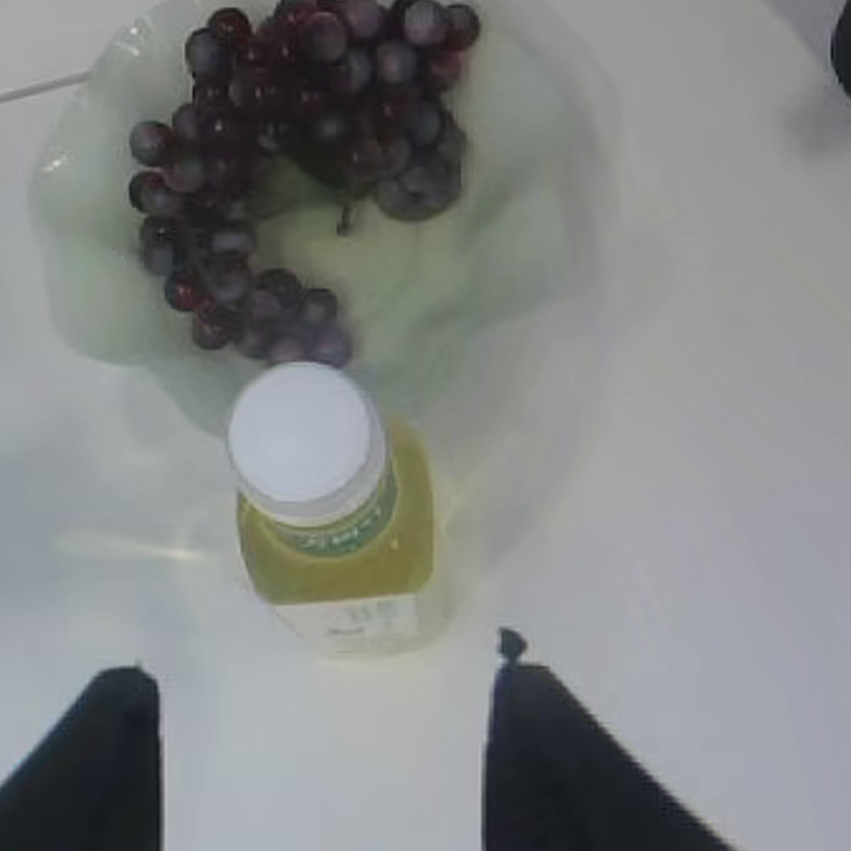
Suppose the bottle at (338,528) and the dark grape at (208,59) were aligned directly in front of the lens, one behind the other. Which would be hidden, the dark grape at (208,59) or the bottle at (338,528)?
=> The dark grape.
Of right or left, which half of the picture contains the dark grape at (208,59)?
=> Left.
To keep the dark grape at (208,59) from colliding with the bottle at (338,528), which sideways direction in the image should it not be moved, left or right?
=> Right.
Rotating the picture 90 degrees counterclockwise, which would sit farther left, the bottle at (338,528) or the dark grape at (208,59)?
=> The dark grape.
